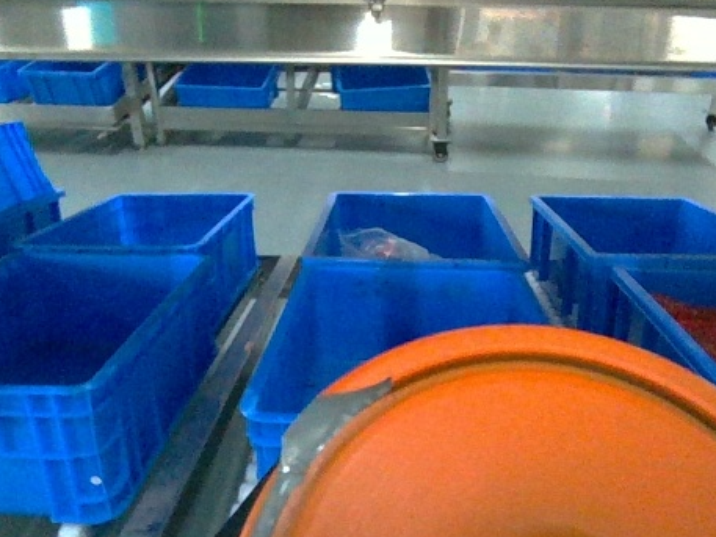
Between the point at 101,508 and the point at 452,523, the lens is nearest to the point at 452,523.
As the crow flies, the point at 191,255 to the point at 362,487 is 91.3 centimeters.
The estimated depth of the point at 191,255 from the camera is 97.2 centimeters.
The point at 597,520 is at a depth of 9.0 centimeters.
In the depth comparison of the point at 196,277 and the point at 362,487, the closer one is the point at 362,487.
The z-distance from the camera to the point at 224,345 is 104.2 centimeters.
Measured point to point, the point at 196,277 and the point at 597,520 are 87.7 centimeters apart.
